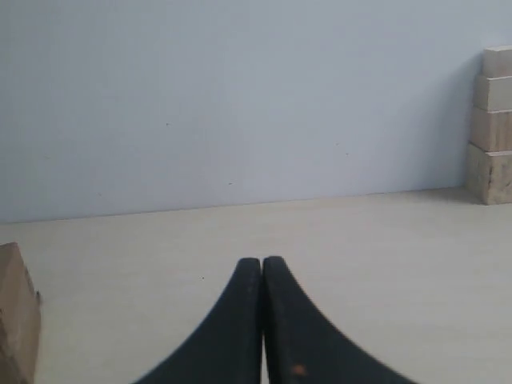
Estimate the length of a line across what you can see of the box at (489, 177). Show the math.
Actual size ≈ 8.1 cm
Edge pixels: (489, 152), (489, 204)
Size in the image = 204 - 152 = 52 px
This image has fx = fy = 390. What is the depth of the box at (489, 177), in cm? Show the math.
Distance = focal length · actual size / size in the image = 390 · 8.1 / 52 = 60.8 cm
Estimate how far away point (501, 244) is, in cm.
51.4
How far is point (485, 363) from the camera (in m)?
0.350
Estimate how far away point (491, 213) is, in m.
0.590
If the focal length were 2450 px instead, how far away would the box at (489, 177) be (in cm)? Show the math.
Distance = focal length · actual size / size in the image = 2450 · 8.1 / 52 = 381.6 cm
